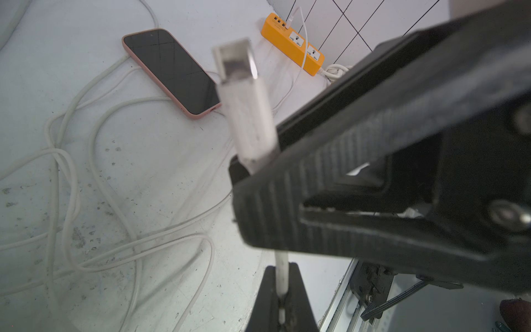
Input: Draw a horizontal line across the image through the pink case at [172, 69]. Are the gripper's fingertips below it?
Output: yes
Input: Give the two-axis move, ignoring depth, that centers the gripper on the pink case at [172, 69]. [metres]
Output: left: 0.152 metres, up: 0.085 metres
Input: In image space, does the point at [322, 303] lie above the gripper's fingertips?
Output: no
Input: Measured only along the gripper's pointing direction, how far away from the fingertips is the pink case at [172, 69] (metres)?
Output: approximately 0.245 metres
